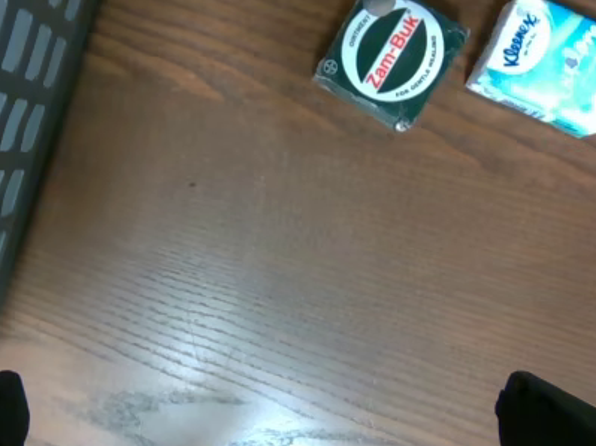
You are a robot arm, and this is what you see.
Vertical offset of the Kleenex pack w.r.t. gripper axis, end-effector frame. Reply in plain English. Looking through the wrist camera, the vertical separation between the gripper's forward line and the Kleenex pack is 39 mm up.
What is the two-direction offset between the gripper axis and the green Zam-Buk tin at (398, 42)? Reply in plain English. For a straight-on approach to the green Zam-Buk tin, shift the end effector 77 mm right and 49 mm up.
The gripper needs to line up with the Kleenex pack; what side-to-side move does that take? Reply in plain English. For the fingers to line up with the Kleenex pack, the hand should shift 161 mm right.
